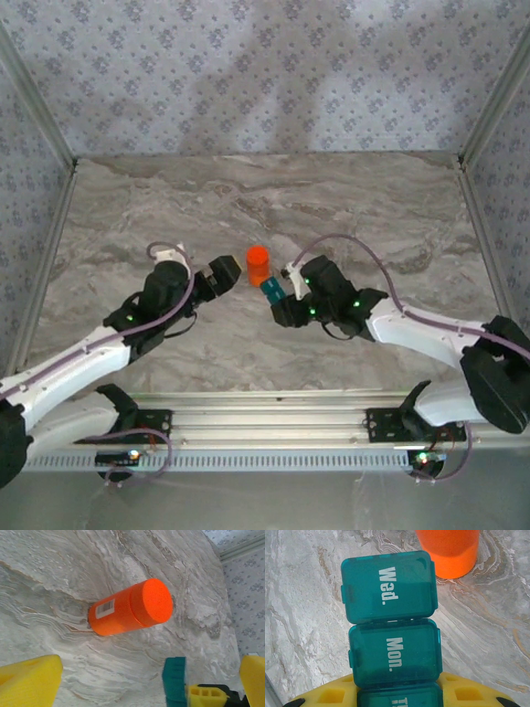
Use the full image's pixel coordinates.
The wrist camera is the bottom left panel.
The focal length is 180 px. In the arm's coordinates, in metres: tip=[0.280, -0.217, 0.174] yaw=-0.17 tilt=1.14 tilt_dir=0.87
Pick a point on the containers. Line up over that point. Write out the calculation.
Containers: pixel (175, 682)
Going straight down, the gripper lands at: (40, 674)
Error right in the picture ≈ 0.080 m
Error up in the picture ≈ -0.007 m
Picture right, in the arm's axes = (cos(yaw), sin(yaw)) = (cos(-0.17), sin(-0.17)) = (0.986, -0.169)
Picture up, in the arm's axes = (-sin(yaw), cos(yaw)) = (0.169, 0.986)
Move = error right × picture right + error up × picture up = 0.080 × (0.986, -0.169) + (-0.007) × (0.169, 0.986) = (0.078, -0.020) m
New position = tip + move = (0.280, -0.217) + (0.078, -0.020) = (0.358, -0.237) m
Length of the move = √(0.078² + (-0.020)²) = 0.081 m
Already lined up (within 0.02 m)? 0.081 ≥ 0.02, so no
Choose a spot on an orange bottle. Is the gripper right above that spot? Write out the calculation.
Orange bottle: pixel (129, 607)
Going straight down, the gripper lands at: (40, 674)
Error right in the picture ≈ 0.043 m
Error up in the picture ≈ 0.065 m
Picture right, in the arm's axes = (cos(yaw), sin(yaw)) = (cos(-0.17), sin(-0.17)) = (0.986, -0.169)
Picture up, in the arm's axes = (-sin(yaw), cos(yaw)) = (0.169, 0.986)
Move = error right × picture right + error up × picture up = 0.043 × (0.986, -0.169) + 0.065 × (0.169, 0.986) = (0.053, 0.057) m
New position = tip + move = (0.280, -0.217) + (0.053, 0.057) = (0.333, -0.160) m
Length of the move = √(0.053² + 0.057²) = 0.078 m
Lined up (within 0.02 m)? 0.078 ≥ 0.02, so no
